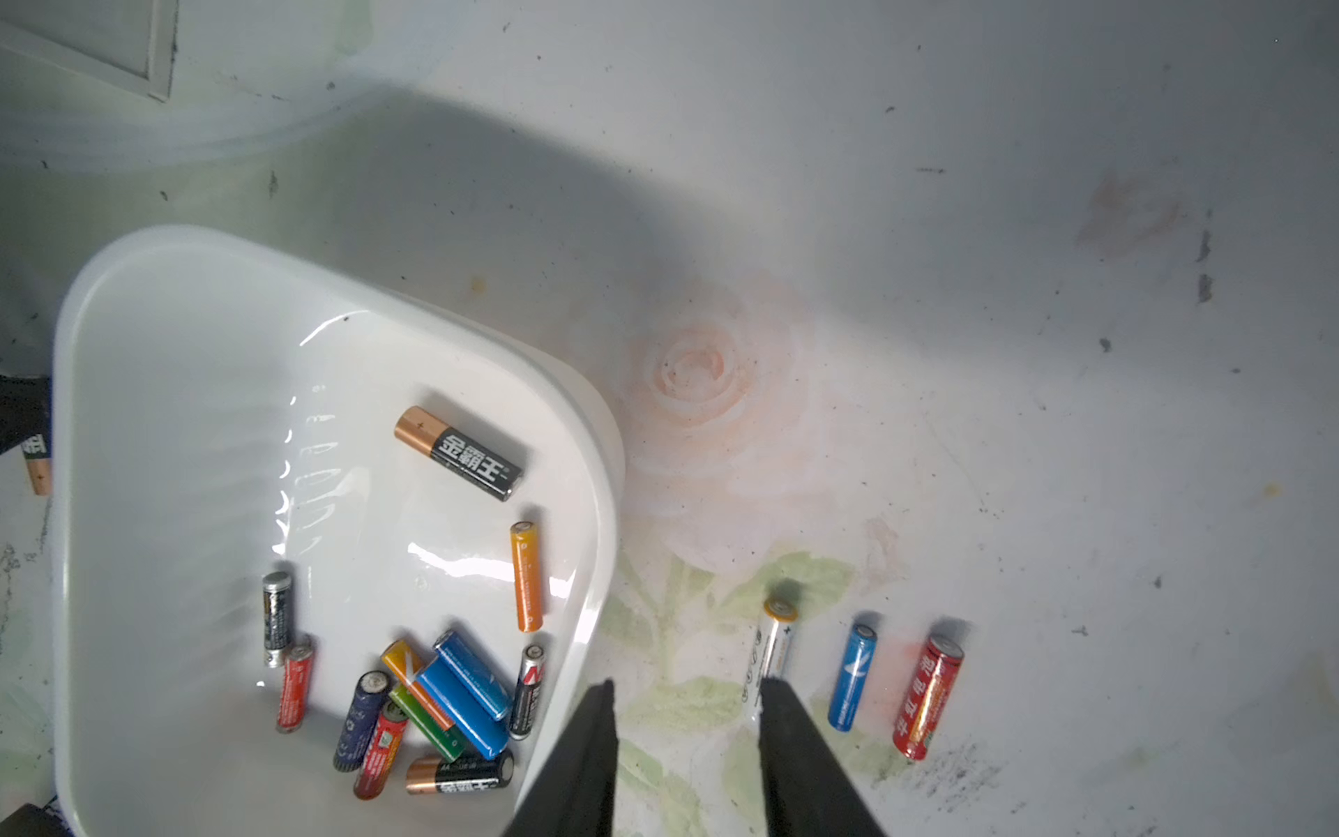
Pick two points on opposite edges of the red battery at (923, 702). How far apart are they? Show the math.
Actual size ~ 5.0 cm
Edges: (903, 754), (948, 639)
Apparent size = sqrt((948 - 903)**2 + (754 - 639)**2) = 123 px
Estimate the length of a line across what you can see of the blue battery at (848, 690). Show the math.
Actual size ~ 4.6 cm
Edges: (837, 731), (867, 623)
Apparent size = sqrt((867 - 837)**2 + (731 - 623)**2) = 112 px
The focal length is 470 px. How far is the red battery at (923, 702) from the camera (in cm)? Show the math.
Distance from the camera = focal length * actual size / apparent size = 470 * 5.0 / 123 = 19.1 cm
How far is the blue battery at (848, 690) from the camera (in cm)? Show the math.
Distance from the camera = focal length * actual size / apparent size = 470 * 4.6 / 112 = 19.3 cm
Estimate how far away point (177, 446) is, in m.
0.163
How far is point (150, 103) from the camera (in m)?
0.181
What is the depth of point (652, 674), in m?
0.214
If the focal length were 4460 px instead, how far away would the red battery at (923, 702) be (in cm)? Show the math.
Distance from the camera = focal length * actual size / apparent size = 4460 * 5.0 / 123 = 181.3 cm
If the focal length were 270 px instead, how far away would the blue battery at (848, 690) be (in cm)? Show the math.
Distance from the camera = focal length * actual size / apparent size = 270 * 4.6 / 112 = 11.1 cm
